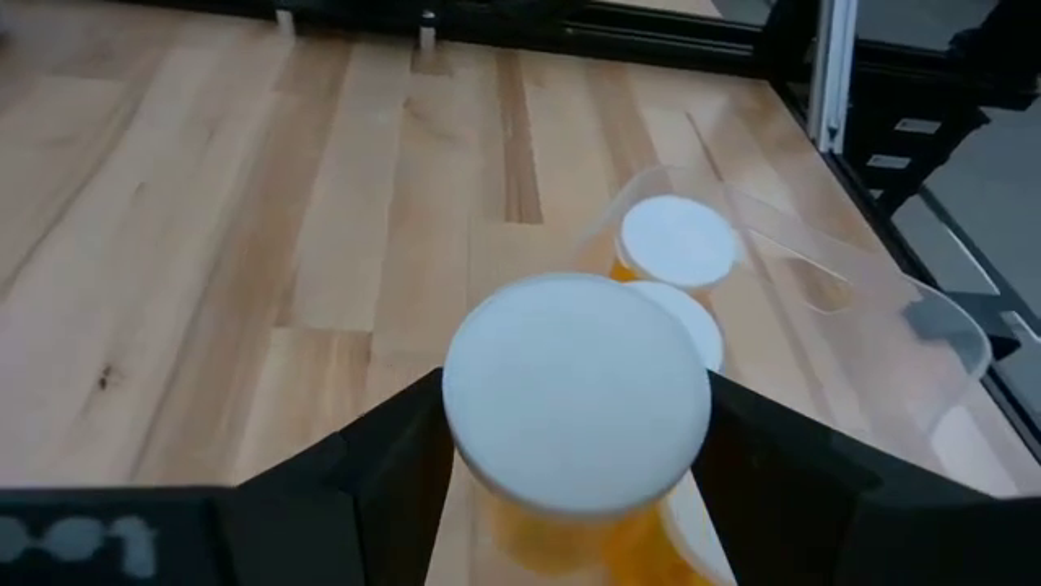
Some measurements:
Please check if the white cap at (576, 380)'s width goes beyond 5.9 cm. No.
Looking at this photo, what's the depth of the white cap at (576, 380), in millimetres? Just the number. 86
